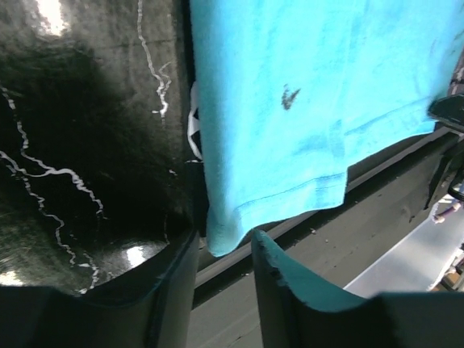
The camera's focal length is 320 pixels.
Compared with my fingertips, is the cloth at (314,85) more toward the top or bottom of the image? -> Top
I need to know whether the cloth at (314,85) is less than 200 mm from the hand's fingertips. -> Yes
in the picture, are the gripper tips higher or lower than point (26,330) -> Higher
